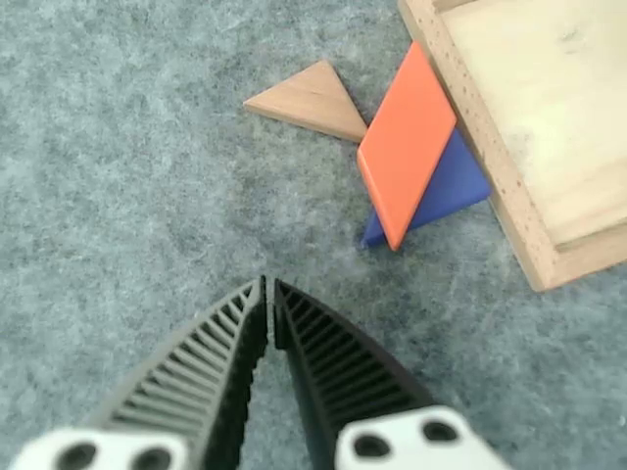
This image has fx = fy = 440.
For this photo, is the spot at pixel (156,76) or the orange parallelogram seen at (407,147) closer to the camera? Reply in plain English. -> The orange parallelogram seen at (407,147), by the look of it.
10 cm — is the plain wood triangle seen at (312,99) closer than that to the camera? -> No.
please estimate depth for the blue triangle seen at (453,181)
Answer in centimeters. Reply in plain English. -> I'd estimate 13.5 cm.
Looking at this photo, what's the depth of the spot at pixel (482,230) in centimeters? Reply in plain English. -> About 14.2 cm.
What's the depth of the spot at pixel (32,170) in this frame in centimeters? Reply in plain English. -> That's 14.3 cm.
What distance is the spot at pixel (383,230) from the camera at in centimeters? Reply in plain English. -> 13.2 cm, roughly.
